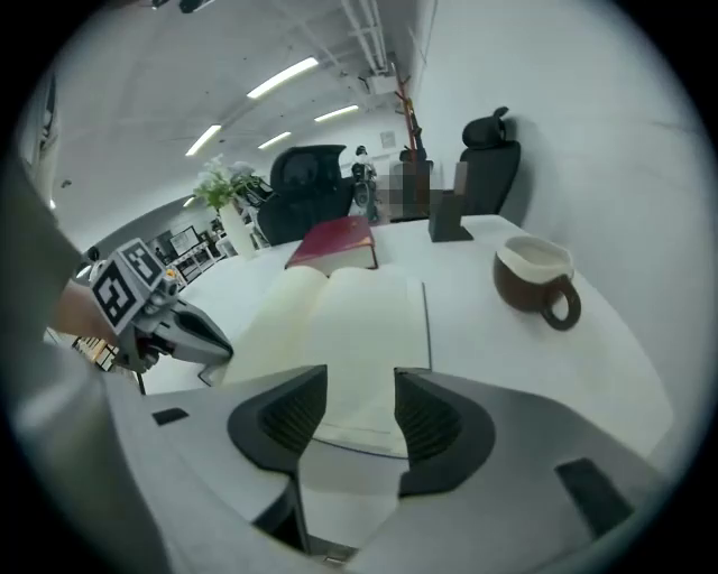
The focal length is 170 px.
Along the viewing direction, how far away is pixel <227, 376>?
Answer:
Seen from the camera, pixel <227, 376> lies at a depth of 15.9 cm.
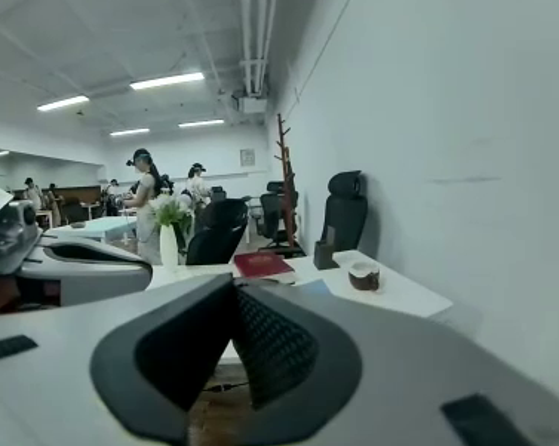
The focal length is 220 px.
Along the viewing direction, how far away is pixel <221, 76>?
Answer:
Seen from the camera, pixel <221, 76> lies at a depth of 360.2 cm.
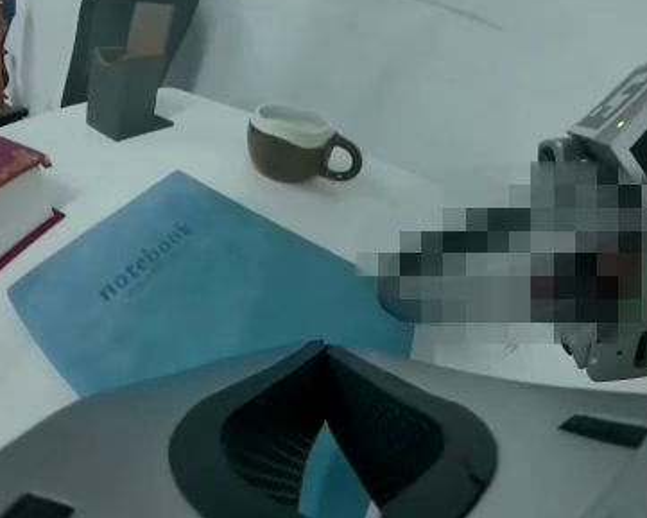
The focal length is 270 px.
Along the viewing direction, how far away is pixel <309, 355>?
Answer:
Seen from the camera, pixel <309, 355> lies at a depth of 10.2 cm.
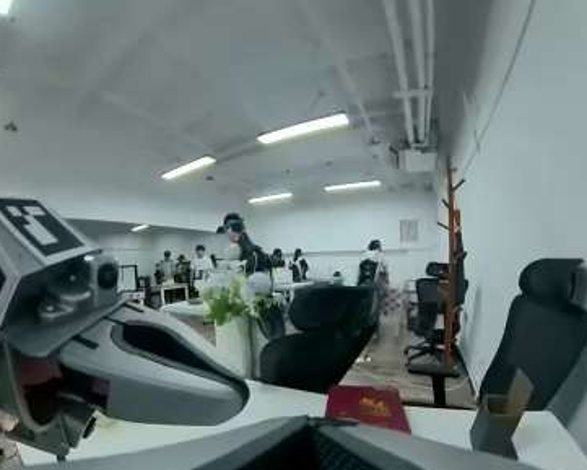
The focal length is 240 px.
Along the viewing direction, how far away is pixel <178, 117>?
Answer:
Seen from the camera, pixel <178, 117> lies at a depth of 361.0 cm.
